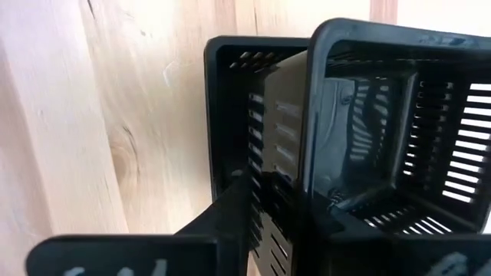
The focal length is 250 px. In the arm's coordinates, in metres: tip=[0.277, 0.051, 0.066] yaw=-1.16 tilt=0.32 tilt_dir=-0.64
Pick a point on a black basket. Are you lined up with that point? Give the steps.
Black basket: pixel (350, 118)
Where the gripper would land: (267, 181)
Gap right in the image: about 0.087 m
Gap up in the image: about 0.019 m
Image right, in the arm's axes = (cos(yaw), sin(yaw)) = (cos(-1.16), sin(-1.16)) = (0.399, -0.917)
Image up, in the arm's axes = (-sin(yaw), cos(yaw)) = (0.917, 0.399)
Move = gap right * image right + gap up * image up = 0.087 * (0.399, -0.917) + 0.019 * (0.917, 0.399) = (0.052, -0.072) m
New position = tip + move = (0.277, 0.051) + (0.052, -0.072) = (0.329, -0.021) m
Length of the move = sqrt(0.052^2 + (-0.072)^2) = 0.089 m
Lined up (within 0.02 m)? 0.089 >= 0.02, so no
